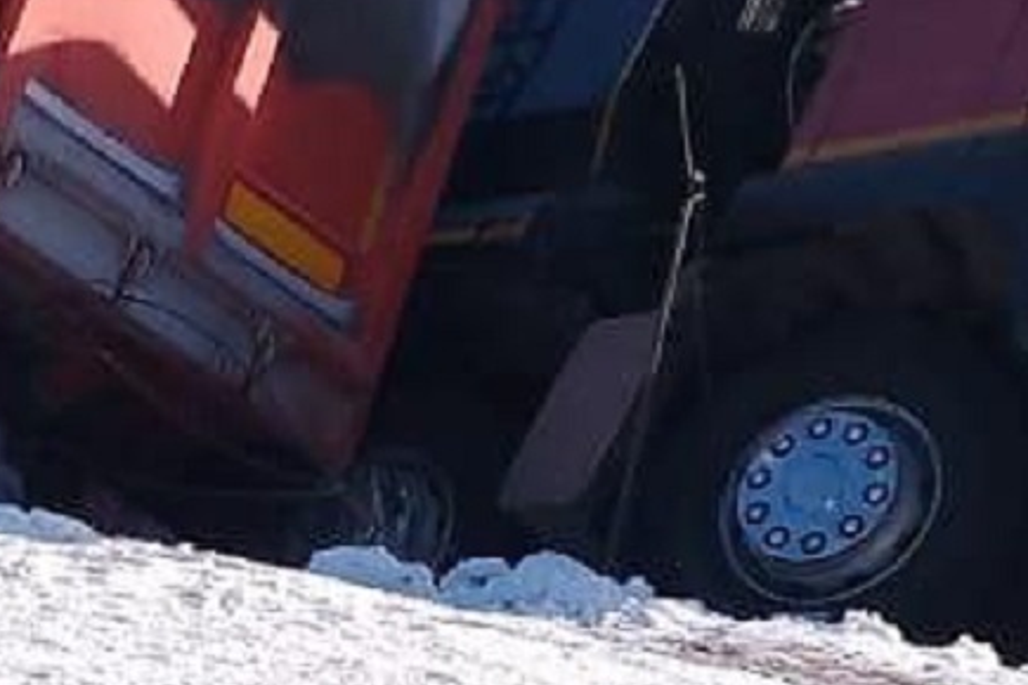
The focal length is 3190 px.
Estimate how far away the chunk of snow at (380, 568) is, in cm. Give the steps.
Opposite edges: (311, 556), (439, 582)
Real size ≈ 32.3 cm
Size in pixels = sqrt((439 - 311)^2 + (582 - 556)^2) = 131 px
Distance from the camera = focal length * real size / size in pixels = 3190 * 32.3 / 131 = 786.5 cm
